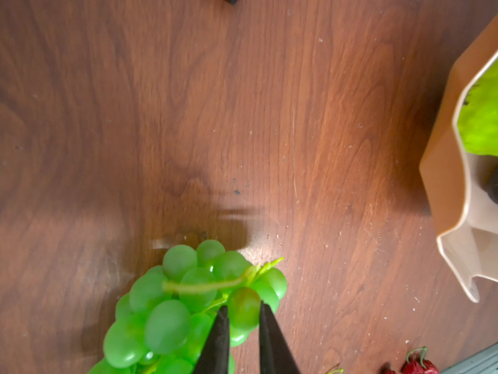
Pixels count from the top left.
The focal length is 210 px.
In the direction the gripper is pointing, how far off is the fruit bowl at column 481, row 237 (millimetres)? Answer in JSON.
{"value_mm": 108}

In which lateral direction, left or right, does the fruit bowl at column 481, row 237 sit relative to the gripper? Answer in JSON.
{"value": "right"}

